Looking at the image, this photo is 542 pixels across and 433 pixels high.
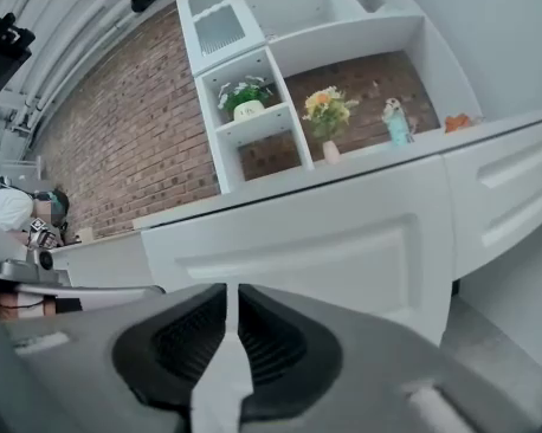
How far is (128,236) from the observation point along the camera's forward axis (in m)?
0.716

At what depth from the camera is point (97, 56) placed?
31.64 inches

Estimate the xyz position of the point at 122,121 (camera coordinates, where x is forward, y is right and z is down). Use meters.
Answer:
(0.892, -1.061, -0.687)

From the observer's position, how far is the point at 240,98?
1.792 ft

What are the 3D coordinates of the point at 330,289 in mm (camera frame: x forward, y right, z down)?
(197, 68, 81)

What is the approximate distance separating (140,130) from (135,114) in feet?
0.506

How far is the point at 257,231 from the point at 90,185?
1.704 metres

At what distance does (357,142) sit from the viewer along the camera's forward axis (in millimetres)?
768

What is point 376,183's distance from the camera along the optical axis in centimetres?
16.8

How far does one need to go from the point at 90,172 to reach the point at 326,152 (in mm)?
1744

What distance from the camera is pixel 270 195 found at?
0.588 feet

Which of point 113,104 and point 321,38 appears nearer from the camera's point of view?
point 321,38

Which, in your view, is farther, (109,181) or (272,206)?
(109,181)

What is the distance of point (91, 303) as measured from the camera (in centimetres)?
7.4

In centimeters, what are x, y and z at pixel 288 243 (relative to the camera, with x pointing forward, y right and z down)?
(19.1, 1.8, 2.8)

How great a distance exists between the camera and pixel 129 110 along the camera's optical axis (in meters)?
0.876

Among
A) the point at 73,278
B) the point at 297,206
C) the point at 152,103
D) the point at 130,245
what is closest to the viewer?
the point at 297,206

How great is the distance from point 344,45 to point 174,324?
0.960m

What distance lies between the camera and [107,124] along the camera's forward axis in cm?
91.1

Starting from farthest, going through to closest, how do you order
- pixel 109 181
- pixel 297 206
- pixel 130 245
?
pixel 109 181
pixel 130 245
pixel 297 206

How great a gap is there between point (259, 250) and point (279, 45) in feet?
2.320

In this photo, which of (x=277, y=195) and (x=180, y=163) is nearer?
(x=277, y=195)

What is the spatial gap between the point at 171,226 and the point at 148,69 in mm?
1426
